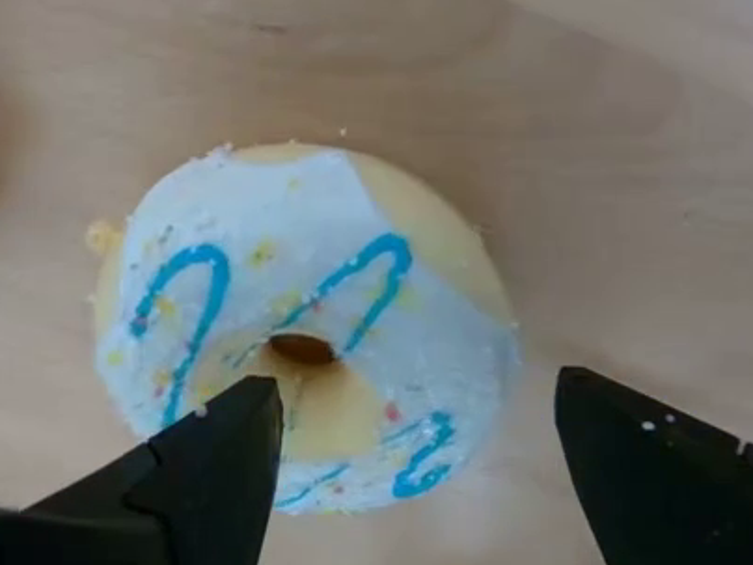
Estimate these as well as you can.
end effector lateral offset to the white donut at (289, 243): 23 mm to the left
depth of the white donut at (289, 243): 99 mm
